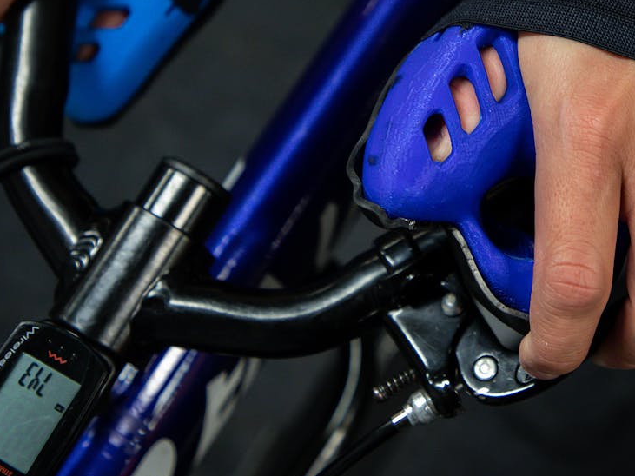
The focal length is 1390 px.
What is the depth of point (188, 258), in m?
0.454
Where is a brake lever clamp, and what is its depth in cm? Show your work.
Location: (458, 351)
Edge pixels: (402, 305), (519, 400)
Apparent span = √((519 − 402)² + (400 − 305)²) = 151 px
Physical span ≈ 4.8 cm
Depth = focal length × physical span ÷ apparent span = 1390 × 4.8 ÷ 151 = 44.2 cm
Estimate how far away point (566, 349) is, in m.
0.416
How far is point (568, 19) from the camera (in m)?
0.421
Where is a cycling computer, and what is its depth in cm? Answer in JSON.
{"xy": [30, 407], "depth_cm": 42.2}
